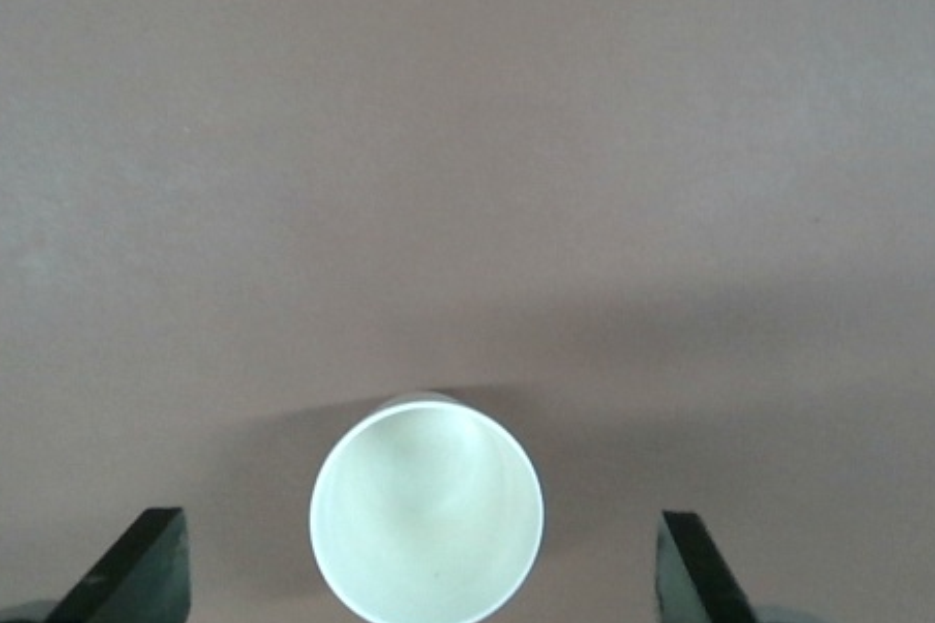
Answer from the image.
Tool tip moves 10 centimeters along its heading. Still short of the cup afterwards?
Yes
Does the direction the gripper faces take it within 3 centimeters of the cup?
No
